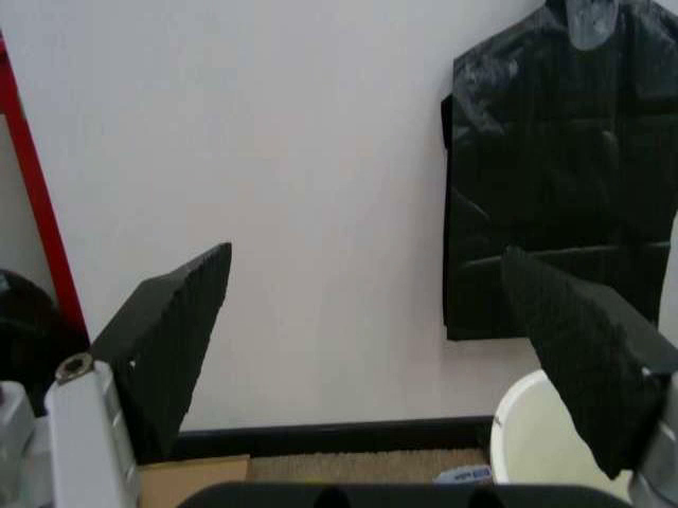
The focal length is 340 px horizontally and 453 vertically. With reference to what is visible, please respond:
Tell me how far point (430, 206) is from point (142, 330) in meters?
0.492

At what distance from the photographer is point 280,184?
52.2cm

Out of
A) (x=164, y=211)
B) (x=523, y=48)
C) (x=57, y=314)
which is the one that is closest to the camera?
(x=523, y=48)

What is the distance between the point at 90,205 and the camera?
0.526 m

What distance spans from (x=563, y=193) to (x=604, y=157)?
5.9 centimetres

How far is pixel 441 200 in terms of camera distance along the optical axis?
1.746ft

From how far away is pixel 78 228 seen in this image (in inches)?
21.11

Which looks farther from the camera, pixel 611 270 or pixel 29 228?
pixel 29 228

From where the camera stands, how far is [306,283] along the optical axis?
0.566m

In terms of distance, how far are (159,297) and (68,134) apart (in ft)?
1.807

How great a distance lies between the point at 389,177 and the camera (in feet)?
1.708

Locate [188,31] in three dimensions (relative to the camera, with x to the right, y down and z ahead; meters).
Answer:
(-0.206, -0.230, 0.463)

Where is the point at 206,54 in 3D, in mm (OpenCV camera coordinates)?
(-184, -209, 471)

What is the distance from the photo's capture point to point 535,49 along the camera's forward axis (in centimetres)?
42.8

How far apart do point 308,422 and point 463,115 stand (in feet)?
1.552

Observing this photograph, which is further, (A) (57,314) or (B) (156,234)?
(A) (57,314)

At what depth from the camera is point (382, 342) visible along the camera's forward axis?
597 millimetres

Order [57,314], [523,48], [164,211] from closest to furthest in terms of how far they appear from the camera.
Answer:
[523,48]
[164,211]
[57,314]

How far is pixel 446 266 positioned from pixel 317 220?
0.205 m

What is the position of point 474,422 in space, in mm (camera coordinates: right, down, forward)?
(253, 234, 643)

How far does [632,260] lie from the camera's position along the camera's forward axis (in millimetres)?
500

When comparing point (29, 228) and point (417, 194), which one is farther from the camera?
point (29, 228)

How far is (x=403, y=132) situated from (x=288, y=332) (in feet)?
1.009
